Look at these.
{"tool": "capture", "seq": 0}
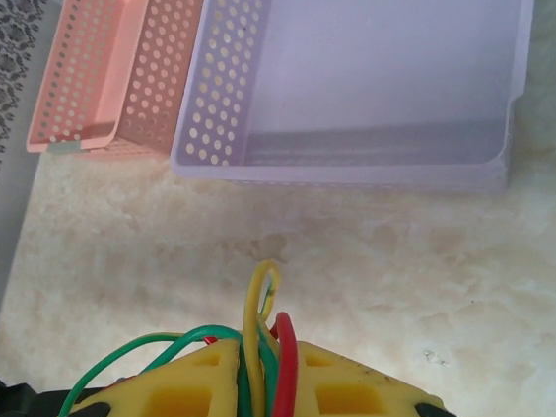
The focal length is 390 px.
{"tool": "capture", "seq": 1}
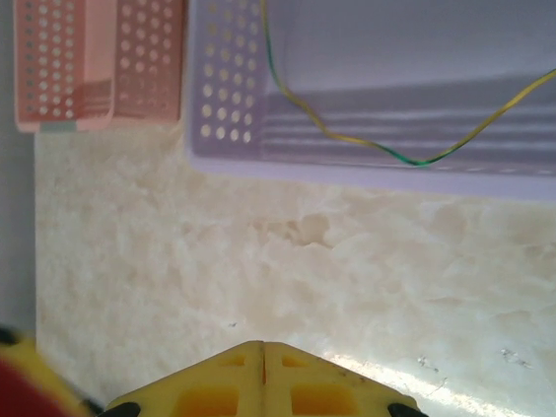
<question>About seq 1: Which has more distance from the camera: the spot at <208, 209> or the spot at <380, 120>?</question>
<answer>spot at <208, 209></answer>
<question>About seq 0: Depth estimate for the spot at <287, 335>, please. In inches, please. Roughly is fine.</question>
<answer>3</answer>
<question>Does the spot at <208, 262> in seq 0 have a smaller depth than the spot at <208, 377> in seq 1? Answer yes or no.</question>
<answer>no</answer>
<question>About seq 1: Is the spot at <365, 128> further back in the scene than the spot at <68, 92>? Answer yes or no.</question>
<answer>no</answer>
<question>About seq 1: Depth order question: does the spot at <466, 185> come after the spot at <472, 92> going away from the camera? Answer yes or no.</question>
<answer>no</answer>
